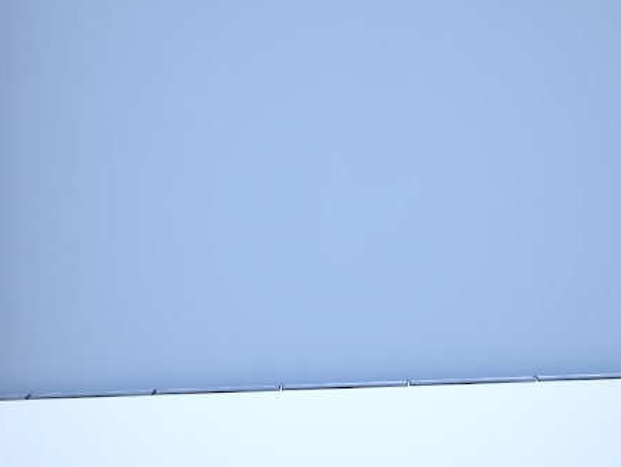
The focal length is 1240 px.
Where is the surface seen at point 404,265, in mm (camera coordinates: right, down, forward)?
(455, 153, 6086)

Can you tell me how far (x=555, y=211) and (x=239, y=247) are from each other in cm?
155

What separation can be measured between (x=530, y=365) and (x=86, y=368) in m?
2.14

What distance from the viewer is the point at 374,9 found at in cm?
596

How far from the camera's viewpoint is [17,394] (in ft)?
20.4

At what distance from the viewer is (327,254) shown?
6.09 m

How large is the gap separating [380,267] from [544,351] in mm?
884

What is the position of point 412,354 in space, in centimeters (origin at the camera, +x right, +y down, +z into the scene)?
(49, 57, 613)

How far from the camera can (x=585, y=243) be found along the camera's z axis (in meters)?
6.05

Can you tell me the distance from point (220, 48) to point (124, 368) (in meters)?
1.61

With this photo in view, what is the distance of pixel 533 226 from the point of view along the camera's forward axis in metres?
6.05

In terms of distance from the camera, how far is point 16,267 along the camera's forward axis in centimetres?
615

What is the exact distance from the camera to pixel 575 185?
602 cm

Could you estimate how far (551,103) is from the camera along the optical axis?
5979 millimetres

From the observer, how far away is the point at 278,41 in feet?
19.6

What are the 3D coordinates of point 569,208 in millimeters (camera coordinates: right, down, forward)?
(1258, -119, 6033)

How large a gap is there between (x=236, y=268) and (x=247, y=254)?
0.09 meters

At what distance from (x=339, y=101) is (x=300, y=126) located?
227 millimetres
